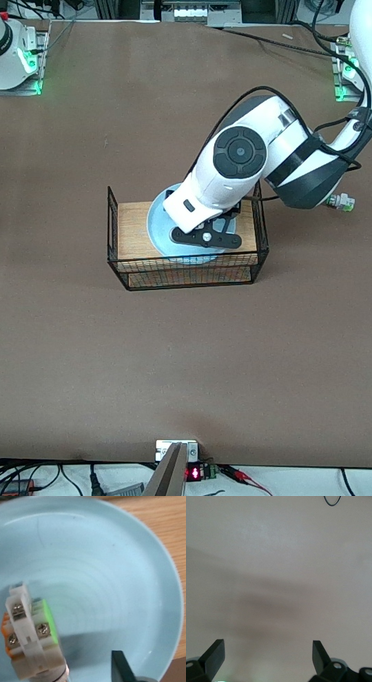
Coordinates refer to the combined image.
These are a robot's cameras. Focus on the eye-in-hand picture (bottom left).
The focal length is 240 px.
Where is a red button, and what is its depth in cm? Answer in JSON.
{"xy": [33, 648], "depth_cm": 14.1}
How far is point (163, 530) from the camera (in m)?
0.188
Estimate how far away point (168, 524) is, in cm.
18.7
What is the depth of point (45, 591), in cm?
17.5
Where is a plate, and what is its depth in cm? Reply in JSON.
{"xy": [103, 555], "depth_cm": 17.7}
